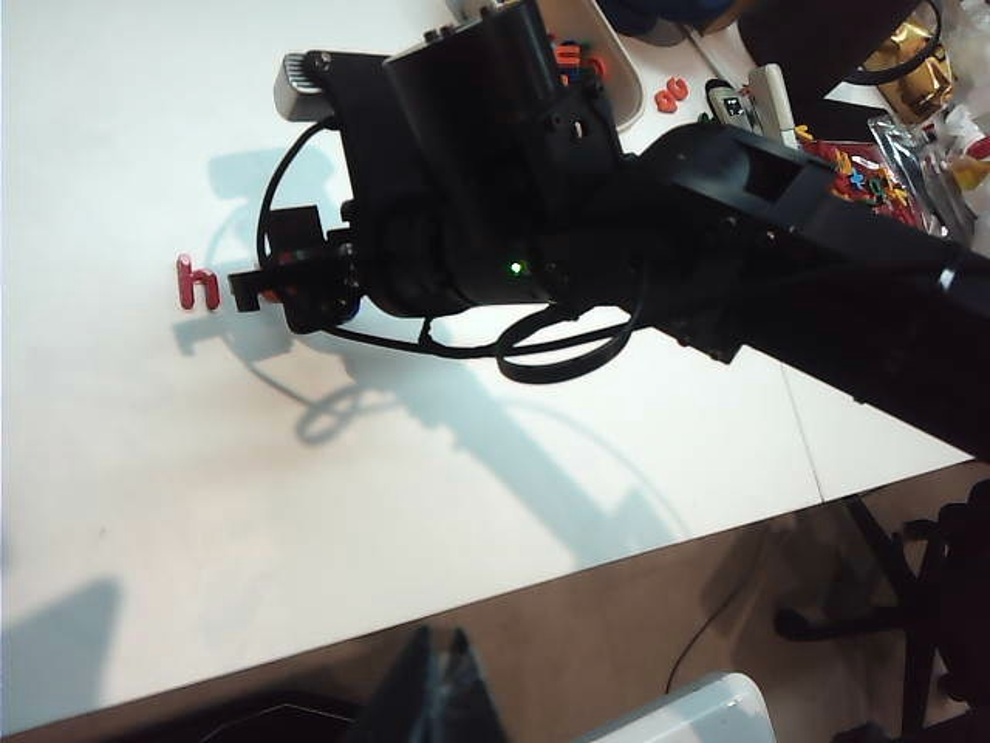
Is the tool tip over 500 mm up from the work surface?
nope
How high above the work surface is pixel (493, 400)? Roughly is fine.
0 mm
